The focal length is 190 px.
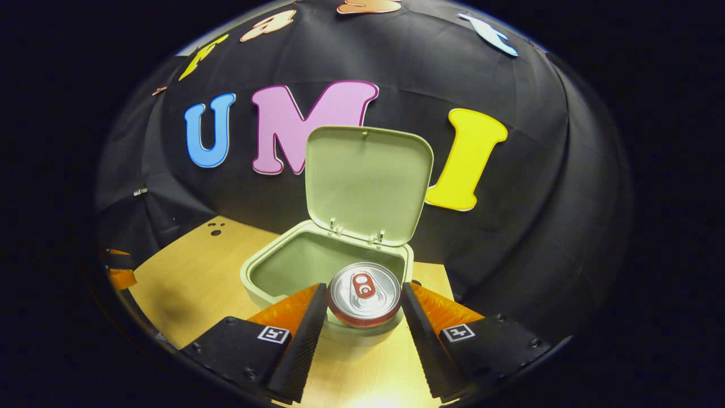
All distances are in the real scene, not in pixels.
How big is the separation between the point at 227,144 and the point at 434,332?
0.681 meters

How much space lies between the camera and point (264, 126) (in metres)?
0.398

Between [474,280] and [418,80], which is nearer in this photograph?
[418,80]

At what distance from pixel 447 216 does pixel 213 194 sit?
2.974ft

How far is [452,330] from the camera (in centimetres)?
6.1

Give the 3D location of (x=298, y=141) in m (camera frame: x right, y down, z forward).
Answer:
(-0.170, -0.202, 0.419)

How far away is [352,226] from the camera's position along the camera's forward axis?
311 mm

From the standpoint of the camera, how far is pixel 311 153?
0.273 metres

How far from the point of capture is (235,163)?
1.572 ft

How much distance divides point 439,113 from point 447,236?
40.6 centimetres

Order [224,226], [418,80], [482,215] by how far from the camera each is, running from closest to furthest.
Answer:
1. [418,80]
2. [482,215]
3. [224,226]

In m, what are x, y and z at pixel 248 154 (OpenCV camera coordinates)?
(-0.360, -0.198, 0.457)

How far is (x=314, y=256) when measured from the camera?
1.228ft

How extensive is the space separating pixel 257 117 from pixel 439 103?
47.6cm

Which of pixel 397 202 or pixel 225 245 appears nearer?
pixel 397 202

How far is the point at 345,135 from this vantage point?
23.9 centimetres

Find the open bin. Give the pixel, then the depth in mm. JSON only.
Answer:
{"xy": [266, 271], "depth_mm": 229}

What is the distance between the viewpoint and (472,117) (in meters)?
0.307
